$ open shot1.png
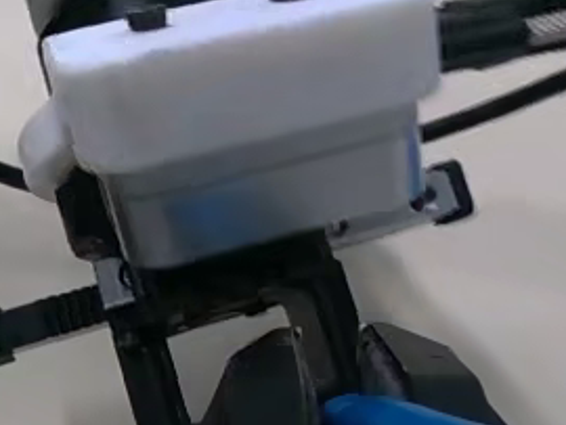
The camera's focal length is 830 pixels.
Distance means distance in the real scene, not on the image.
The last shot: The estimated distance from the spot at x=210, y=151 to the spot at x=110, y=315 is 5.9 cm.
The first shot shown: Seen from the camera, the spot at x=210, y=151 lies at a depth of 10.2 cm.
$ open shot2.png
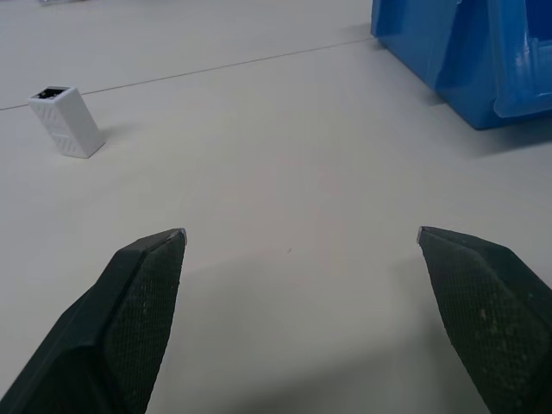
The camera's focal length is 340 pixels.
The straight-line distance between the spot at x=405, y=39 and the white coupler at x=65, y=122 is 21.3 cm.
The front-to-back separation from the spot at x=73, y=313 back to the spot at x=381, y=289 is 5.3 cm.
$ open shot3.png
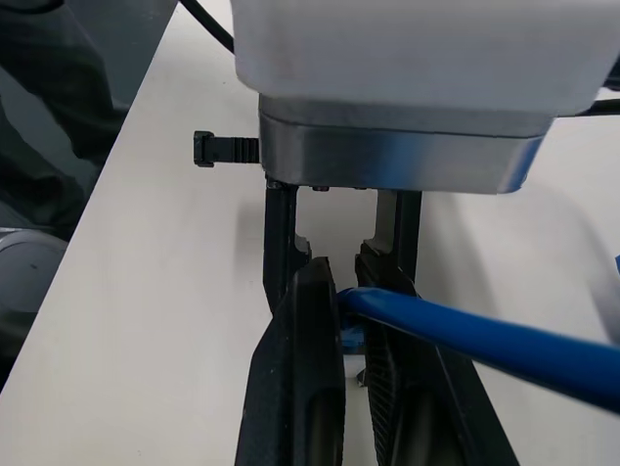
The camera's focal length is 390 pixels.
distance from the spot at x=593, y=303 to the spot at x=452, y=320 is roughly 14.3 cm
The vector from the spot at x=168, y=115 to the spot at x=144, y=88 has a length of 3.1 cm.
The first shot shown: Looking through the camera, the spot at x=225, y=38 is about 9.7 cm away.
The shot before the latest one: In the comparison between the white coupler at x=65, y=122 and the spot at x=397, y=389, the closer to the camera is the spot at x=397, y=389.
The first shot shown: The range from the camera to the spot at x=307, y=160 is 10.9 cm.
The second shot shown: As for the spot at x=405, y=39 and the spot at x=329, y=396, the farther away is the spot at x=405, y=39.
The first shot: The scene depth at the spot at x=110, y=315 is 14.9 cm.
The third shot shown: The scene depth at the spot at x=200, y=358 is 14.8 cm.
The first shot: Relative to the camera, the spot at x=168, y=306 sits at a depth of 14.2 cm.
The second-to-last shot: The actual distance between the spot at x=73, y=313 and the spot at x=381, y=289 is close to 9.0 cm.
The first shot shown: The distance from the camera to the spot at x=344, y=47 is 10.1 cm.
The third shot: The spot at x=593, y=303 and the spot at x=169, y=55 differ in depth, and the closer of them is the spot at x=593, y=303.
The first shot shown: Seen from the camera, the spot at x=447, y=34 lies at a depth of 12.1 cm.
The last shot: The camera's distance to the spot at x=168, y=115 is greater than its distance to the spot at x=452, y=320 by 16.6 cm.
